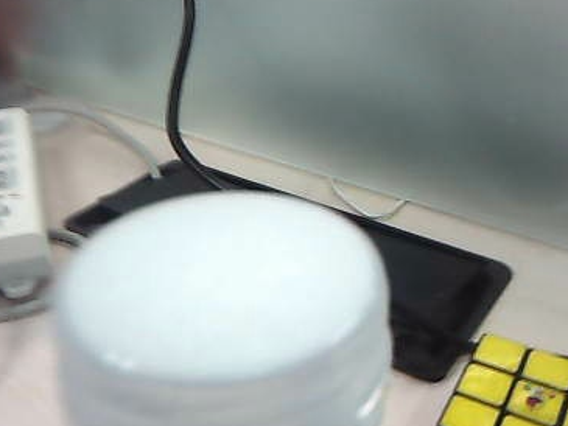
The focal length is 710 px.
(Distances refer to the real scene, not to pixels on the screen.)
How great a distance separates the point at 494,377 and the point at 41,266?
247mm

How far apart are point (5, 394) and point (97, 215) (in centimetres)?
15.2

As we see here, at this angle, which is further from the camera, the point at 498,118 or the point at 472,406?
the point at 498,118

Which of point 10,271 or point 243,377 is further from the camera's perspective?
point 10,271

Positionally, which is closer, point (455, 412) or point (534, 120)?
point (455, 412)

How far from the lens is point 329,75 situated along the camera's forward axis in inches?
18.72

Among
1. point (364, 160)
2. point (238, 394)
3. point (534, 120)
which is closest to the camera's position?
point (238, 394)

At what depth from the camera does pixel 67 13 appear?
1.933ft

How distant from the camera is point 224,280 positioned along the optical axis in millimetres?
80

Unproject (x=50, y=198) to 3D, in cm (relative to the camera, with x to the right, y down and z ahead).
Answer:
(-16.0, -1.0, 49.5)

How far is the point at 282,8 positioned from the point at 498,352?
287 millimetres

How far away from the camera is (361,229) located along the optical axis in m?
0.45

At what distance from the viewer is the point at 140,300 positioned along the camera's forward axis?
78 mm

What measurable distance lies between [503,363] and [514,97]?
19.7cm

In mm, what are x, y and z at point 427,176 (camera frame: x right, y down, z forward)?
(96, -24, 470)

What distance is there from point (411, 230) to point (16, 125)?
285 millimetres

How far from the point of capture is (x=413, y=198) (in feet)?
1.59

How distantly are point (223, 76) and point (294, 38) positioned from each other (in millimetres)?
75

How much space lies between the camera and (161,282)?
81 mm

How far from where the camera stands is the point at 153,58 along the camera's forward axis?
561 millimetres

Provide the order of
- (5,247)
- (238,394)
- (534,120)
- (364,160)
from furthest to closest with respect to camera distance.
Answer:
(364,160), (534,120), (5,247), (238,394)

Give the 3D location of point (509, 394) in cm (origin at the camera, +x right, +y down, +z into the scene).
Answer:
(8.3, 6.6, 25.4)

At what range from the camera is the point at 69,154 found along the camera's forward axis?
550 millimetres
